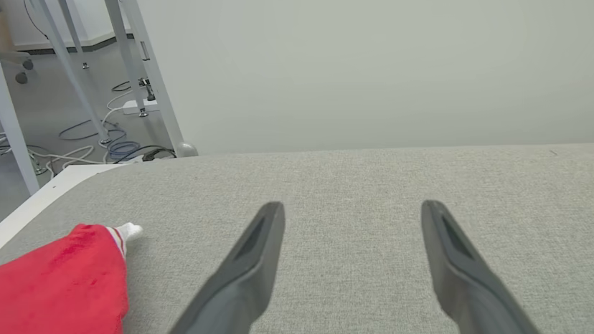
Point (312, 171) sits 415 mm from the camera.
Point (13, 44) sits 2759 mm from the camera.
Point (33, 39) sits 2730 mm from the camera.
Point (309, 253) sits 295 mm from the camera.
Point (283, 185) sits 391 mm from the camera.
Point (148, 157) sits 1209 mm from the camera.
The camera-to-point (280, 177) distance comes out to 410 mm.
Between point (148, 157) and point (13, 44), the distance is 2368 mm.
